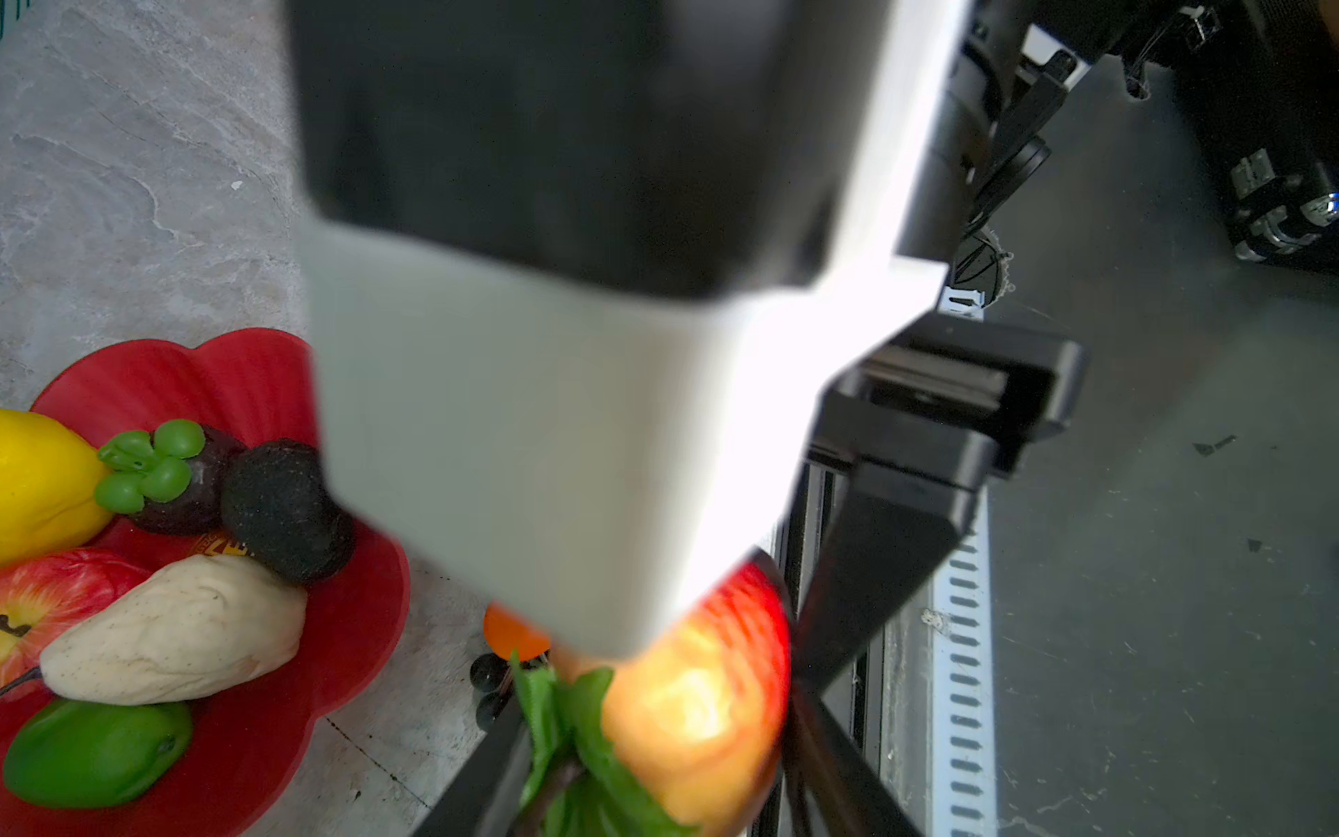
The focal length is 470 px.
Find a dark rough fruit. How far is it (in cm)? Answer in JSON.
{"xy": [290, 524], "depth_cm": 24.7}
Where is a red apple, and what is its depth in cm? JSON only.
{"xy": [694, 702], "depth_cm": 7.3}
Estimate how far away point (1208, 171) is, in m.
0.46
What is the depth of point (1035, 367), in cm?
8.3
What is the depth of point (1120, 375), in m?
0.37
